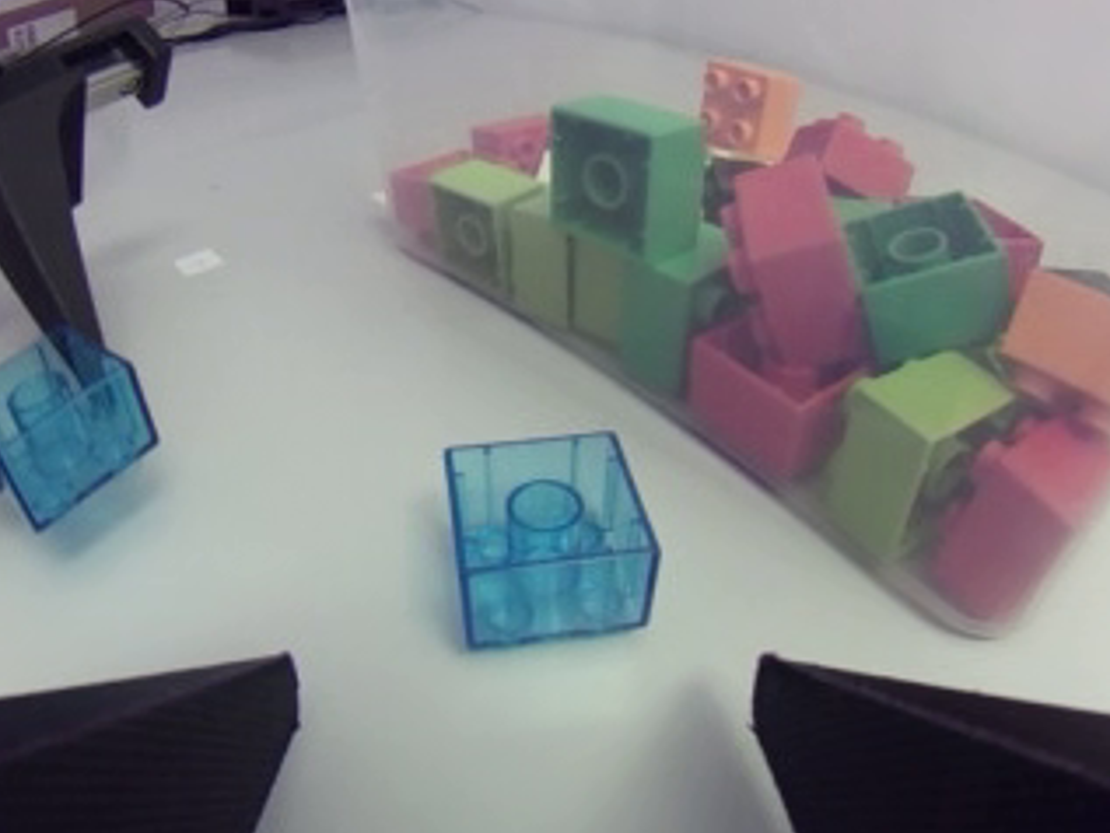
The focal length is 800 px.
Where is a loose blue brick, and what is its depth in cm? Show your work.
Location: (551, 540)
Opposite edges: (541, 439), (565, 637)
Size in the image = sqrt((565 - 541)**2 + (637 - 439)**2) = 199 px
Physical size ~ 3.5 cm
Distance = focal length * physical size / size in the image = 800 * 3.5 / 199 = 14.1 cm
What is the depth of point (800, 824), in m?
0.092
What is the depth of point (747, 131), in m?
0.123
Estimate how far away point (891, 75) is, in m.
0.095
